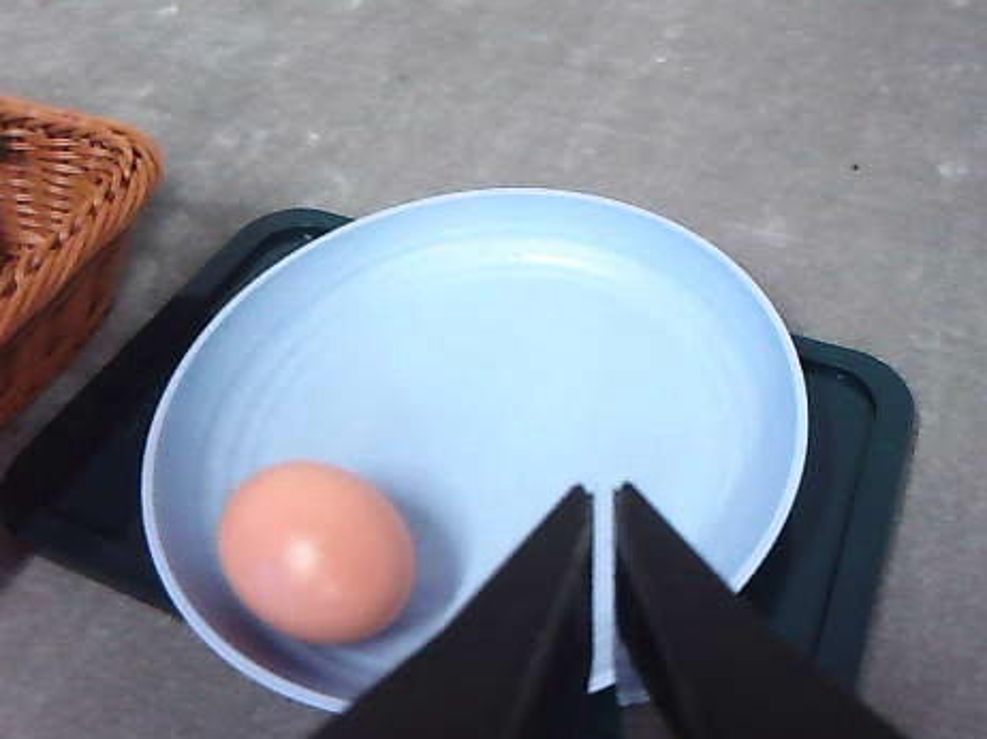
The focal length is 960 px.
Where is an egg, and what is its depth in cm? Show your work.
Position in the image: (315, 549)
Opposite edges: (246, 482), (388, 624)
Span in pixels = sqrt((388 - 246)**2 + (624 - 482)**2) = 201 px
True span ~ 5.4 cm
Depth = focal length * true span / span in pixels = 960 * 5.4 / 201 = 25.8 cm
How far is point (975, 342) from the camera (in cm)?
35.1
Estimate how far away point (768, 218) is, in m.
0.404
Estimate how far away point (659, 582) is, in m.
0.095
